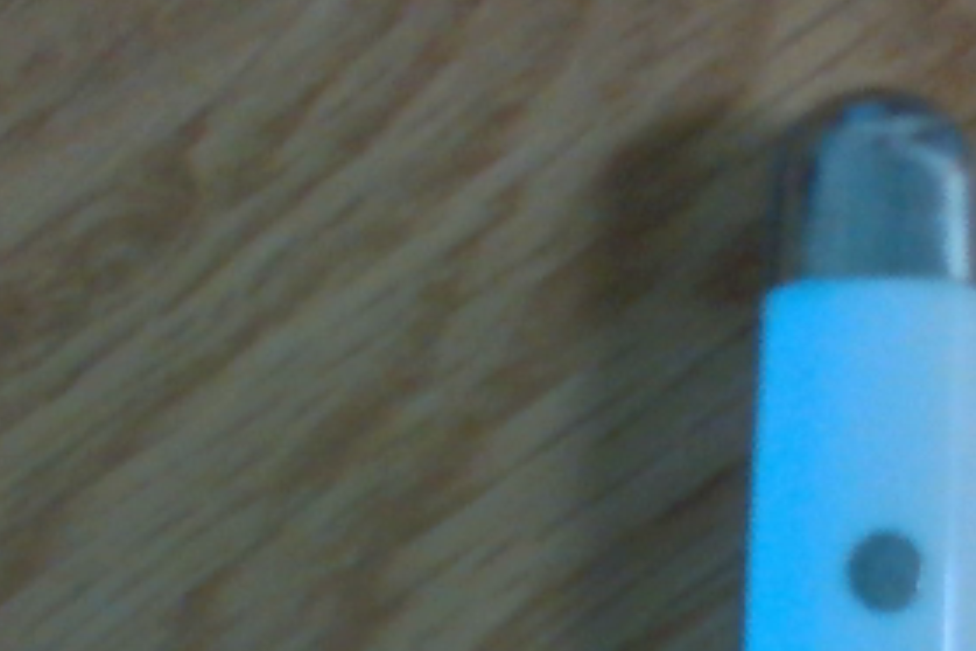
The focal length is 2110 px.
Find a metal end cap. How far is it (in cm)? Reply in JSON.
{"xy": [883, 201], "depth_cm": 13.6}
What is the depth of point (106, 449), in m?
0.15
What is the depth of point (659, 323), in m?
0.15
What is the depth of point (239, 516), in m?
0.15
